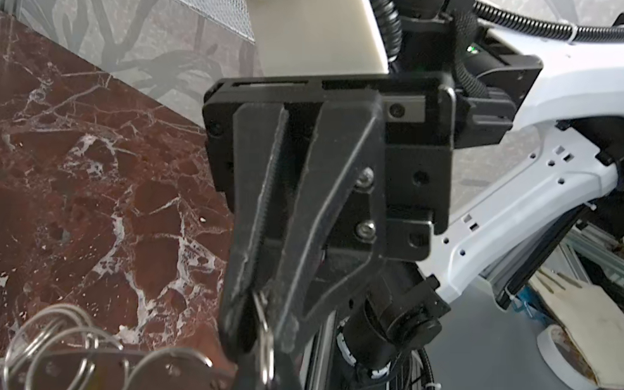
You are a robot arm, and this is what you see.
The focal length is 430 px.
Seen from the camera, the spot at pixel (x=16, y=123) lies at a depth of 528 millimetres.
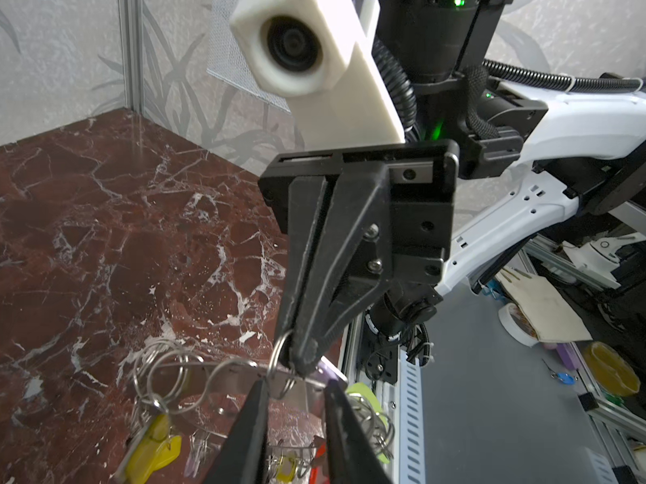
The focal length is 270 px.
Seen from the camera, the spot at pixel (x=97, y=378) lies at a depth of 296 millimetres.
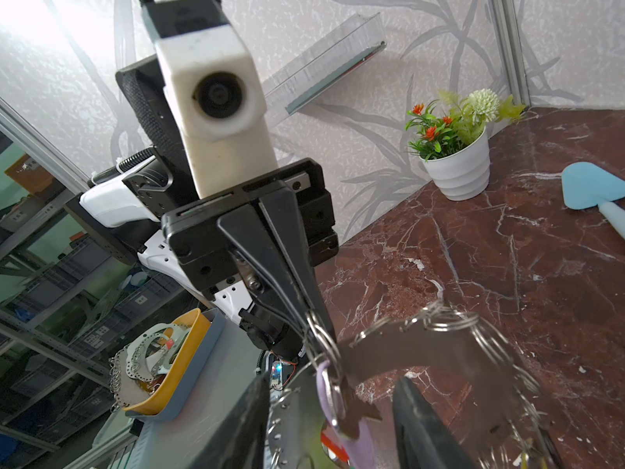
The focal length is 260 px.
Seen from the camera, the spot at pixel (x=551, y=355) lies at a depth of 288 millimetres.
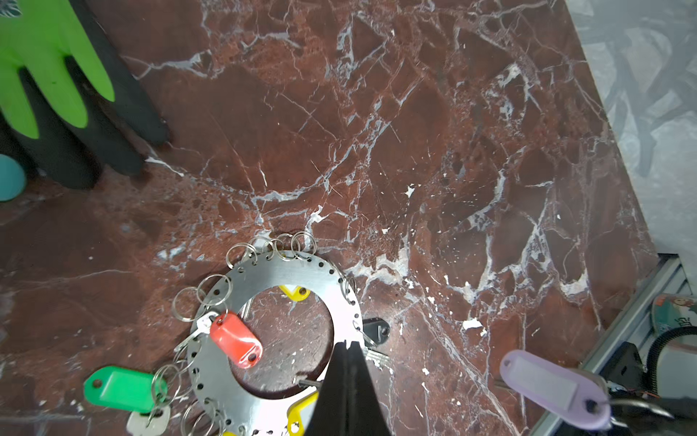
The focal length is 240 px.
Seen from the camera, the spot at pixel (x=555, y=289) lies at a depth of 329 millimetres.
